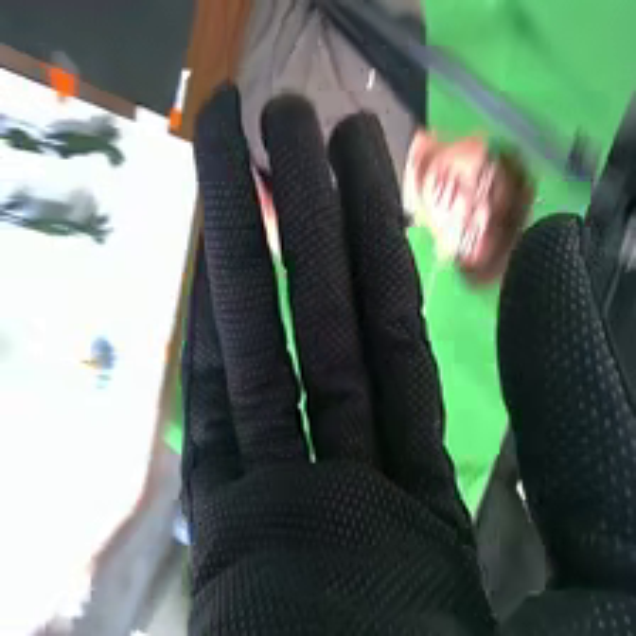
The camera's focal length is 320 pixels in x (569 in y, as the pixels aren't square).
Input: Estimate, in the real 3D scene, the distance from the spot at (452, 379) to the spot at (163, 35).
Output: 141.6 centimeters
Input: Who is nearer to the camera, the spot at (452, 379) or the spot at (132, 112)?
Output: the spot at (132, 112)
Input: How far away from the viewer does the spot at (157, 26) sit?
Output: 28.6 centimeters
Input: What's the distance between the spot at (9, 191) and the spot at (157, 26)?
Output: 14.4 centimeters
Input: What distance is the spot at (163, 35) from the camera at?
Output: 29.6 centimeters
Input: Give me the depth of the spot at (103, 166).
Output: 26.5 centimeters
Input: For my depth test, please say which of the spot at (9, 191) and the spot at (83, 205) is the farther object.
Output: the spot at (83, 205)
